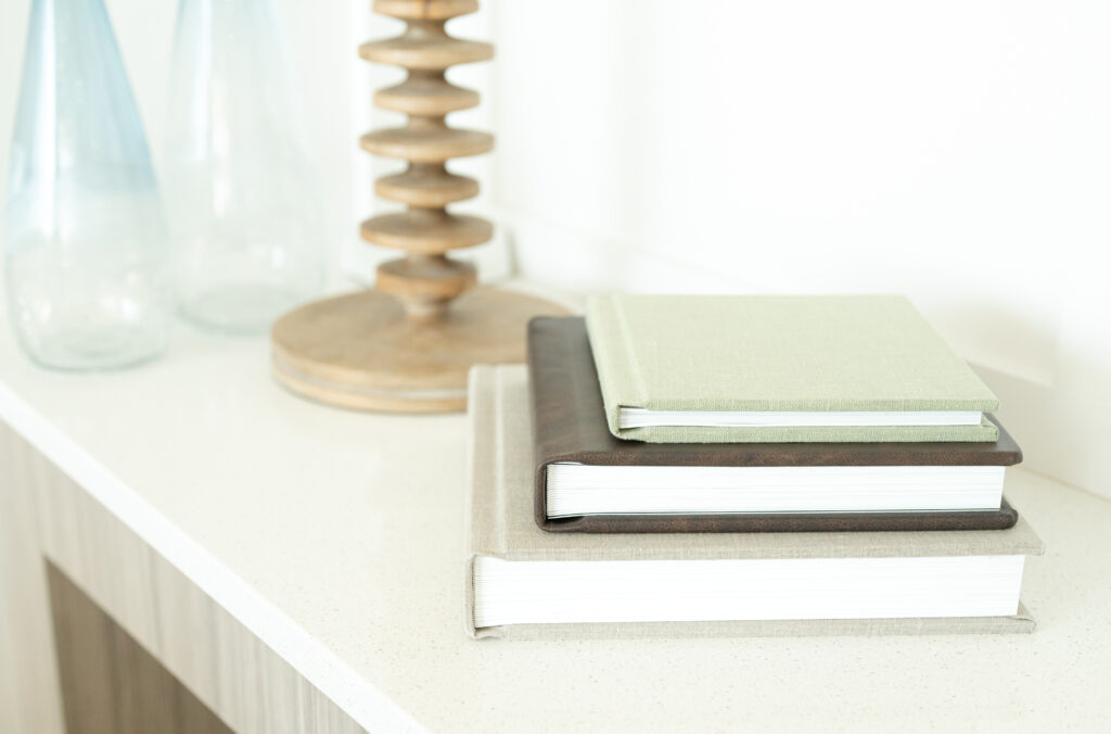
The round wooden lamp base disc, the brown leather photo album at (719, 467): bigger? The brown leather photo album, in real size.
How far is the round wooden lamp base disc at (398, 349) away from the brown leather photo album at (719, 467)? About 39.9 cm.
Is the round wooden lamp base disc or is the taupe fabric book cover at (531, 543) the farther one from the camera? The round wooden lamp base disc sits farther back.
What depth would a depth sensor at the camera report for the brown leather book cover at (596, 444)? 91.2 cm from the camera.
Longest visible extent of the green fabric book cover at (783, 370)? About 21.6 cm, I think.
